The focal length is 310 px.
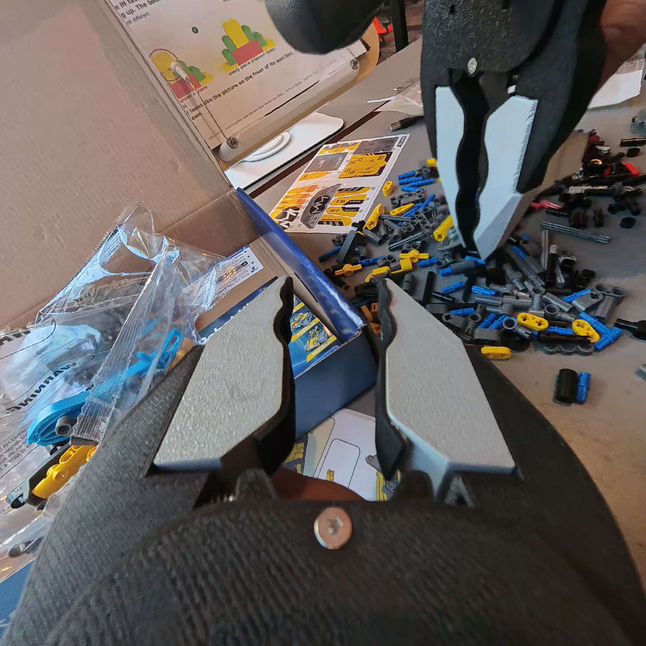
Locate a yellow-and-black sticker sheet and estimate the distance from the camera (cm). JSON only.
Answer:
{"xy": [339, 184], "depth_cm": 36.0}

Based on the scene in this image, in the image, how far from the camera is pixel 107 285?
268mm

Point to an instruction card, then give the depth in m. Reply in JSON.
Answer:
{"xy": [223, 39], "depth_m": 0.333}

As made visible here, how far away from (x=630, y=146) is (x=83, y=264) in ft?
1.604

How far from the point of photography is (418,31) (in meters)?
2.788

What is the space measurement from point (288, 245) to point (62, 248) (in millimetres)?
227

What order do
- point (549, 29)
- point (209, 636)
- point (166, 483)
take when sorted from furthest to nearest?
1. point (549, 29)
2. point (166, 483)
3. point (209, 636)

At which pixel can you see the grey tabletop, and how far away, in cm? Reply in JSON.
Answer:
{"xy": [628, 481], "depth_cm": 13.2}

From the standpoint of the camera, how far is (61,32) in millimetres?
262

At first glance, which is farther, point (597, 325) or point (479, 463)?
point (597, 325)

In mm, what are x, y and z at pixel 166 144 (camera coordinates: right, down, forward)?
(-145, -169, 292)

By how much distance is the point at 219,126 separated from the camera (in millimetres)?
338

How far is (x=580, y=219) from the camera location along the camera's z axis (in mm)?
210

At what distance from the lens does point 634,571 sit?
0.157ft

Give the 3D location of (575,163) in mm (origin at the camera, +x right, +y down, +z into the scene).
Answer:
(139, -88, 161)

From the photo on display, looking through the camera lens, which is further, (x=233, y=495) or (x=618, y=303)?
(x=618, y=303)

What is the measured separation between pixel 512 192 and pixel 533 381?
0.333ft

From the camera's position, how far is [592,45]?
101mm

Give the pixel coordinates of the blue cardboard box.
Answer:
(327, 357)

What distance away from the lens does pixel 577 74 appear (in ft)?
0.342

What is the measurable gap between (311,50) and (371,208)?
0.714 ft
